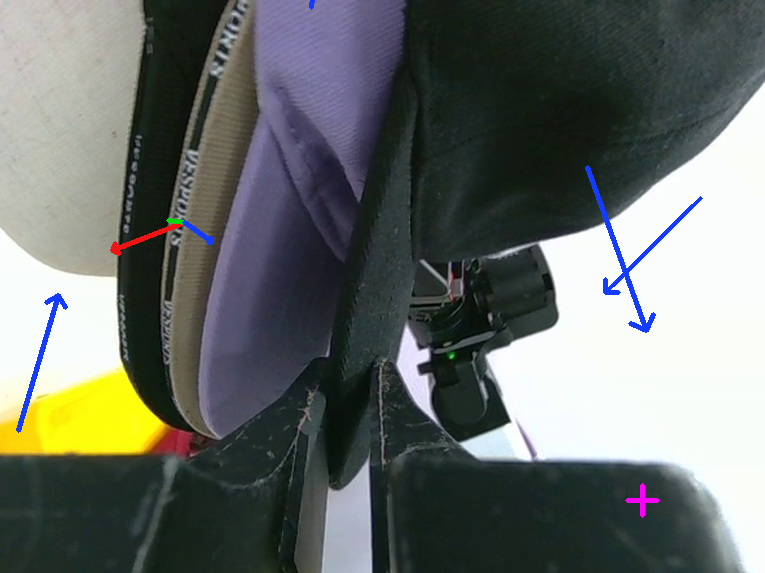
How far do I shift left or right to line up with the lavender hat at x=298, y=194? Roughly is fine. left by 11 millimetres
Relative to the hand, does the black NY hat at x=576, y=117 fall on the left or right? right
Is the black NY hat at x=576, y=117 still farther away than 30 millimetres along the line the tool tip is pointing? no
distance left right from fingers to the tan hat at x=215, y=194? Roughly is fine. left by 29 millimetres
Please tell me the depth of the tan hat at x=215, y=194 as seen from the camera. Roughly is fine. 112 millimetres
